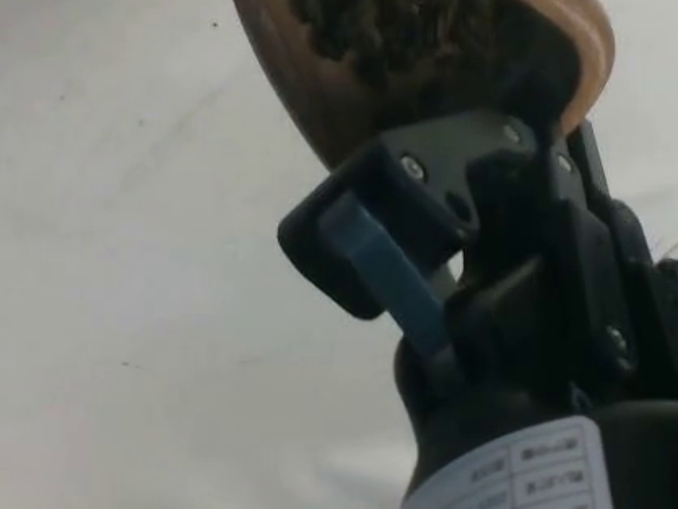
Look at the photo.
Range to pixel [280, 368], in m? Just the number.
0.582
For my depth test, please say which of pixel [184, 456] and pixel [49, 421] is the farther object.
pixel [184, 456]
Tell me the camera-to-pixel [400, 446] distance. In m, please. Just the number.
0.726
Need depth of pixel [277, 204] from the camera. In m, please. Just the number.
0.477
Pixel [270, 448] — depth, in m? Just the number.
0.645
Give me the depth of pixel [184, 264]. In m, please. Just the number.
0.481
